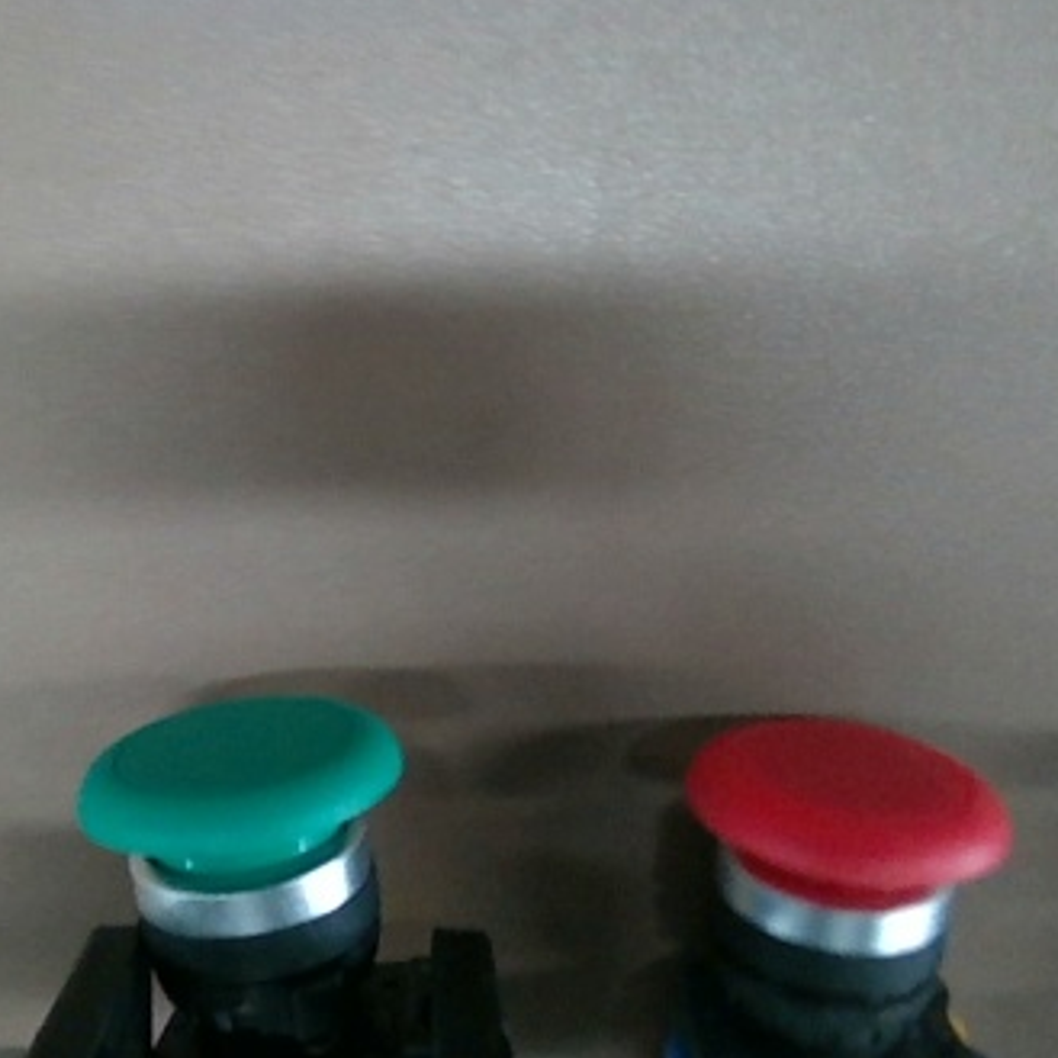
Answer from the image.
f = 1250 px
Input: Suppose a calibration error shifted a marker from the green button at <236, 789> to the red-capped button at <844, 815>. In which direction is the shift, right or left?
Output: right
Input: To wedge a folded napkin into the gap between the green button at <236, 789> and the red-capped button at <844, 815>, which side of the green button at <236, 789> should it go against, from the camera's view: right or left?
Output: right
